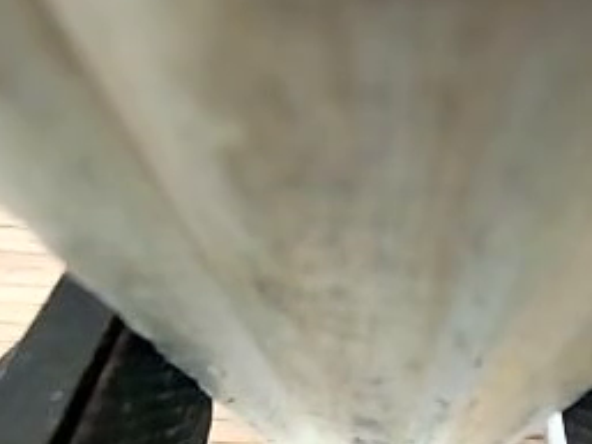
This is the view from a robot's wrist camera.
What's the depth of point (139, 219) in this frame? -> Approximately 68 mm.
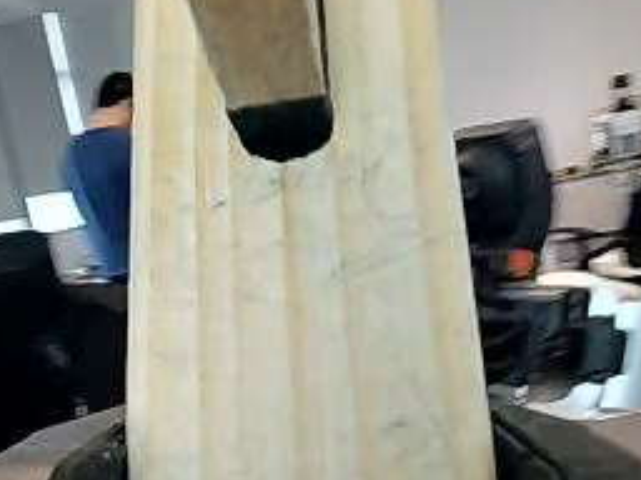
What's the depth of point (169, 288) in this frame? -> Approximately 88 mm.
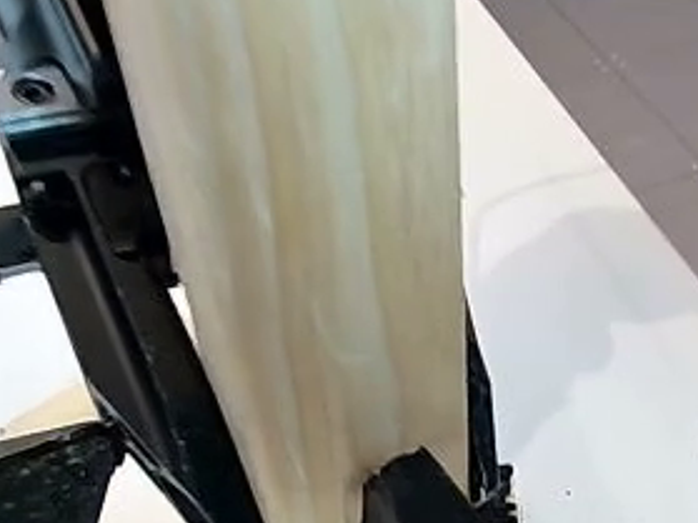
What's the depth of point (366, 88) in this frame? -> Approximately 91 mm.
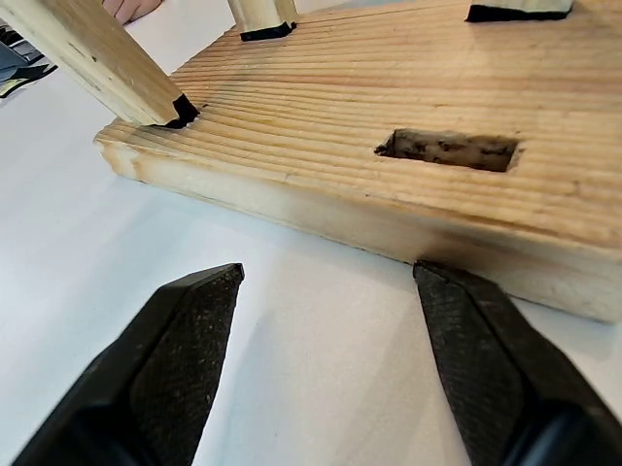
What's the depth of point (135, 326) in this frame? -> Approximately 61 mm.
